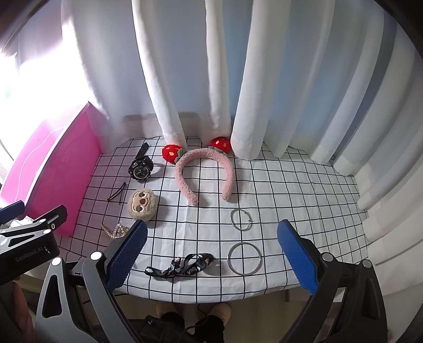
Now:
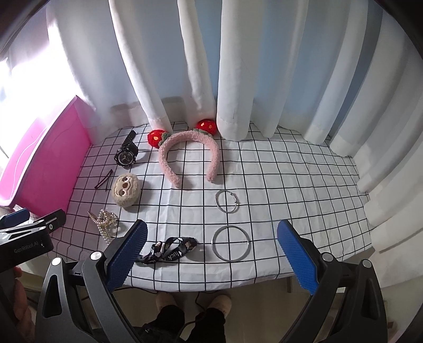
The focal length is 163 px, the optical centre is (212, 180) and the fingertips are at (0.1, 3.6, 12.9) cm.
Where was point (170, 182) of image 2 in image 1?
[187, 200]
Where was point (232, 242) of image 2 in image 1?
[246, 257]
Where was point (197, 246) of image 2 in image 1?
[213, 261]
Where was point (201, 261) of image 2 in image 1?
[218, 275]
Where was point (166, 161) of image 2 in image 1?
[182, 178]
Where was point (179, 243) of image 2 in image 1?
[196, 259]
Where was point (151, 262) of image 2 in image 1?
[170, 277]
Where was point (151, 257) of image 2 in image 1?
[171, 272]
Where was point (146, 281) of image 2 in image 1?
[164, 294]
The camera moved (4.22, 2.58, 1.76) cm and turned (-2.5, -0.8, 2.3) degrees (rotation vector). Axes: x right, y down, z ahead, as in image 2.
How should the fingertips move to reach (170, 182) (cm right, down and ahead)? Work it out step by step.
Match in image 1: (187, 200)
Lens distortion: small
With the camera's turn undone = (187, 200) rotated by (2.5, 0.8, -2.3) degrees = (190, 194)
Shift in x = 190 - 170 = 20 px
Pixels from centre = 190 - 212 = -22 px
Depth = (focal length · move right - pixels from centre · move ahead) / shift = (163 · 4.22 - (-22) · 1.76) / 20 = (687.86 - (-38.72)) / 20 = 726.58 / 20 = 36.3 cm
Right of the camera ≈ -9.5 cm
Down from the camera ≈ 0.6 cm
From the fingertips = (right, down, depth) - fingertips = (-9.5, 0.6, 36.3) - (0.1, 3.6, 12.9) = (-9.6, -3.0, 23.4) cm
Between the fingers? no
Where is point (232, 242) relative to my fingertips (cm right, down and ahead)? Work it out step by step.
Match in image 1: (246, 257)
Lens distortion: too large to triangulate
Depth by eye ≈ 29.5 cm
Right of the camera ≈ 3.8 cm
Down from the camera ≈ 11.9 cm
From the fingertips = (right, down, depth) - fingertips = (3.8, 11.9, 29.5) - (0.1, 3.6, 12.9) = (3.7, 8.3, 16.6) cm
Between the fingers? no
